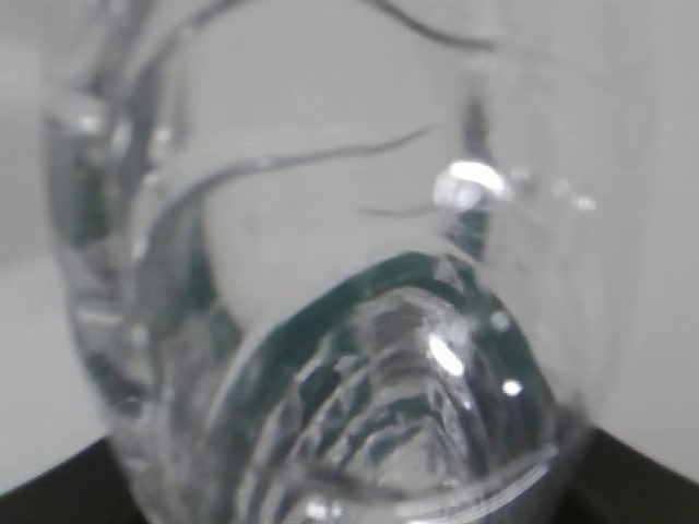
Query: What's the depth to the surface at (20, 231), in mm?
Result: Roughly 228 millimeters.
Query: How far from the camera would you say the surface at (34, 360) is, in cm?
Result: 25.1 centimeters, roughly.
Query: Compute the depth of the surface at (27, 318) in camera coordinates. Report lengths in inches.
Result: I'd say 9.5 inches.
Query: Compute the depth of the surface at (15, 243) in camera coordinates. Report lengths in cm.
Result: It's about 22.8 centimeters away.
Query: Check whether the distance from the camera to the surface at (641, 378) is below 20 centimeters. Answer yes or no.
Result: No
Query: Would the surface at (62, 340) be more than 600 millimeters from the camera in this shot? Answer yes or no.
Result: No
